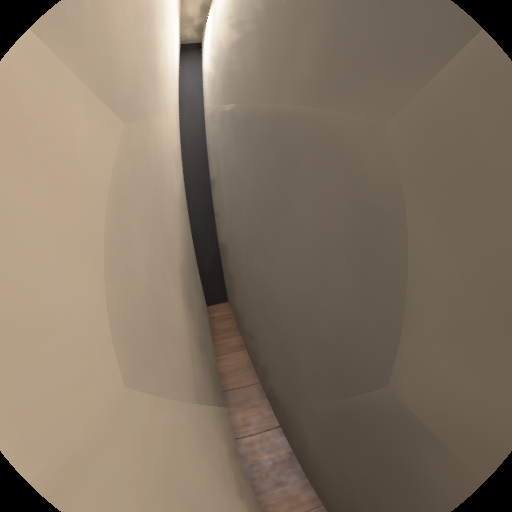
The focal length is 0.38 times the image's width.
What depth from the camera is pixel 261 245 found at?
0.410 metres

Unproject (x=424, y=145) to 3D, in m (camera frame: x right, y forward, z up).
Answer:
(0.095, 0.067, 0.062)

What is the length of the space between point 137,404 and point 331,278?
8.37 inches

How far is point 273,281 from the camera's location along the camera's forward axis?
14.80 inches

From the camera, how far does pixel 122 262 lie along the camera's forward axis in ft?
0.500

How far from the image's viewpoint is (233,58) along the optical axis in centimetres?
32.0

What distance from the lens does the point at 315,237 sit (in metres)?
0.207

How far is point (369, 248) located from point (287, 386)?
0.430 meters

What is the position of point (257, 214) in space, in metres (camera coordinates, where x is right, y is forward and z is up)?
(0.003, 0.396, 0.086)

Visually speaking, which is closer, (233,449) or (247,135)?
(247,135)

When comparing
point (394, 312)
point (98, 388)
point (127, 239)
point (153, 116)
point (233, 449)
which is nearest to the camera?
point (98, 388)

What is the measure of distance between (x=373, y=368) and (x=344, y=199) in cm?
15.6

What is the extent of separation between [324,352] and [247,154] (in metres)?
0.396

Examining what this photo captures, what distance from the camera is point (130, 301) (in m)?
0.153

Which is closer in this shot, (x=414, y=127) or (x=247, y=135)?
(x=414, y=127)

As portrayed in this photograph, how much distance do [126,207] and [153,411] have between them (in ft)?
0.681

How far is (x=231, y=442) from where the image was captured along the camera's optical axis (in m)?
0.432

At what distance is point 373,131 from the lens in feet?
0.322

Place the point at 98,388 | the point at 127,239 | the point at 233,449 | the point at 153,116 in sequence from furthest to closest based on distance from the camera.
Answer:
1. the point at 233,449
2. the point at 153,116
3. the point at 127,239
4. the point at 98,388

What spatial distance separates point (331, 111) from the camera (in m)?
0.128

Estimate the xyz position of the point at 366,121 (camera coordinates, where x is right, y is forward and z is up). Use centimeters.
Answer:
(7.9, 10.0, 9.7)

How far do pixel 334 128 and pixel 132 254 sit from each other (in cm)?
23.5

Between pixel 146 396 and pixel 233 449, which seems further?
pixel 233 449
